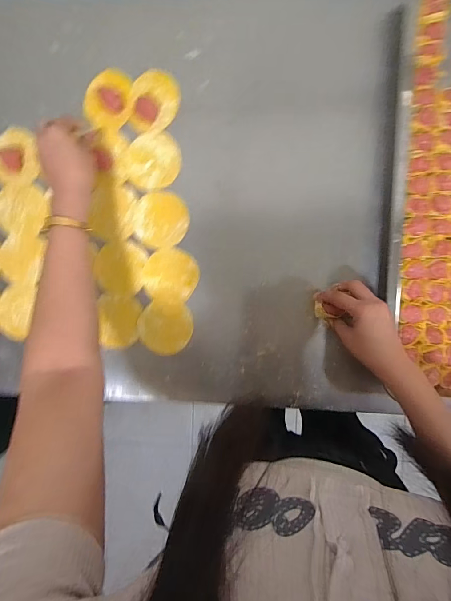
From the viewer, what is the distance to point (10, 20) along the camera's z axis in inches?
21.81

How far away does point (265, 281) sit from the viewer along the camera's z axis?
0.518m

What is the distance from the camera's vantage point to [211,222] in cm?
51.6

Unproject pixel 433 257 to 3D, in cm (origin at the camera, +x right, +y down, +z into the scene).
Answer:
(28.2, -5.8, 47.5)

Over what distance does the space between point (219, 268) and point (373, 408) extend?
0.307 meters

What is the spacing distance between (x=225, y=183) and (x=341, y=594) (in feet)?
1.508

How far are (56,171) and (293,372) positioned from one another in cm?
41.5

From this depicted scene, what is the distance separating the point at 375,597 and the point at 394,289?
0.359 m

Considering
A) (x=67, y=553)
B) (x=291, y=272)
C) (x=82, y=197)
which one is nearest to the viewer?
(x=67, y=553)

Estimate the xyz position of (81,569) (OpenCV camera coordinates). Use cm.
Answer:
(-8.7, 16.3, 21.2)

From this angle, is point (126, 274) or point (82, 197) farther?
point (126, 274)

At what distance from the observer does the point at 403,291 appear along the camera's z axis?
0.478m

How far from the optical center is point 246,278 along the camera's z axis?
1.705 feet

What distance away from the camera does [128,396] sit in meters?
0.550

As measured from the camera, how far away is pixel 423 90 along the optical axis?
46.7 centimetres

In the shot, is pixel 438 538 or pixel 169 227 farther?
pixel 169 227

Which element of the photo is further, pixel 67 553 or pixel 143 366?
pixel 143 366

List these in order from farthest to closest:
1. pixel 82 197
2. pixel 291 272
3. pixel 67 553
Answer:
pixel 291 272, pixel 82 197, pixel 67 553

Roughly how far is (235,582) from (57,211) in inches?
15.64

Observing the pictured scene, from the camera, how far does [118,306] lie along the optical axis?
53.8cm

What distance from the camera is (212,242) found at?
52.0 centimetres

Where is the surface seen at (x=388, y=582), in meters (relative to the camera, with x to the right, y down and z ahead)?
(0.090, 0.156, 0.194)

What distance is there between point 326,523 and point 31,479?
0.202 meters
